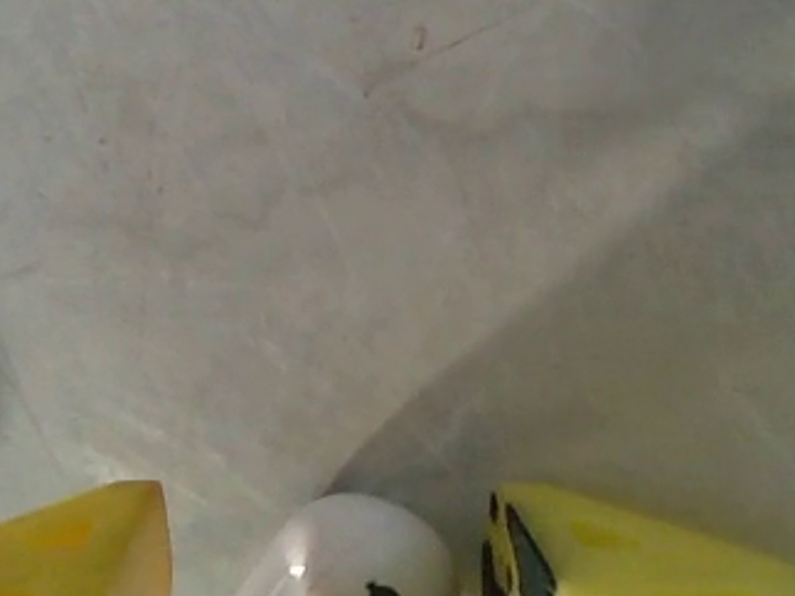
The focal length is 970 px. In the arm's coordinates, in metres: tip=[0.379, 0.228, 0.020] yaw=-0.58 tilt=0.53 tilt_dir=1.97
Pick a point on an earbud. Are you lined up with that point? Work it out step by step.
Earbud: at (365, 572)
Spot straight below the gripper: (328, 533)
Error right in the picture: about 0.004 m
Error up in the picture: about -0.002 m
Picture right, in the arm's axes = (cos(yaw), sin(yaw)) = (cos(-0.58), sin(-0.58)) = (0.836, -0.548)
Picture up, in the arm's axes = (-sin(yaw), cos(yaw)) = (0.548, 0.836)
Move = error right * picture right + error up * picture up = 0.004 * (0.836, -0.548) + (-0.002) * (0.548, 0.836) = (0.002, -0.004) m
New position = tip + move = (0.379, 0.228) + (0.002, -0.004) = (0.381, 0.224) m
Distance to move = sqrt(0.002^2 + (-0.004)^2) = 0.004 m
Lined up (within 0.02 m)? 0.004 < 0.02, so yes
